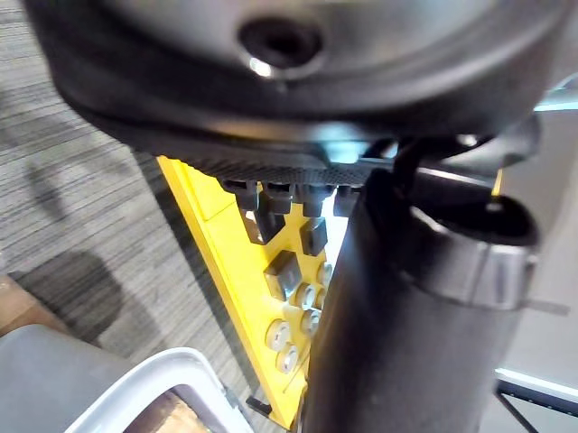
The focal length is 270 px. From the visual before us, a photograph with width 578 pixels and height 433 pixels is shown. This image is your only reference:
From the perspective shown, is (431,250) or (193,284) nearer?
(431,250)

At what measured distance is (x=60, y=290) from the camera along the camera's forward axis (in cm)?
58.9

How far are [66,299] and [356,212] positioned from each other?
2.551ft

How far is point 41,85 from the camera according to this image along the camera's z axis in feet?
1.704

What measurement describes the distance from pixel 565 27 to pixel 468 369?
2.05 inches

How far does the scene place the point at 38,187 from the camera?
539 mm

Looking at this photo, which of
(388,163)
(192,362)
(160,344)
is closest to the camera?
(388,163)

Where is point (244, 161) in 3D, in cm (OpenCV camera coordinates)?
(-1.3, -1.6, 6.3)

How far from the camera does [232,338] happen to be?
1.067 metres

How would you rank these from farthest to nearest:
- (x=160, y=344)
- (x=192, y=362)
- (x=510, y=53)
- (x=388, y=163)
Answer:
(x=160, y=344) > (x=192, y=362) > (x=388, y=163) > (x=510, y=53)

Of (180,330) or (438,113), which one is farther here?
(180,330)

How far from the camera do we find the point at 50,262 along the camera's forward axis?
0.569 metres

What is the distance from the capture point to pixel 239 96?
0.046 meters

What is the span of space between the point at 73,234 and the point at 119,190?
0.139 metres

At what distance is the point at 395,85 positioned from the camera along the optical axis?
0.137 ft

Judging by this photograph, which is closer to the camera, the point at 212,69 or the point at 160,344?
the point at 212,69

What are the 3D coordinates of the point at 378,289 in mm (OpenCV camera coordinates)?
(13, 10, 46)

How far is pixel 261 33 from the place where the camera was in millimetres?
40

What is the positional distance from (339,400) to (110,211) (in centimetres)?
76.5

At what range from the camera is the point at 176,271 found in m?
0.821

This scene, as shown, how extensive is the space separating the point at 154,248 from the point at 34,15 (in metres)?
0.806

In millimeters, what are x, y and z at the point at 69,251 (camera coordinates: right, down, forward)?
(-511, 43, 597)
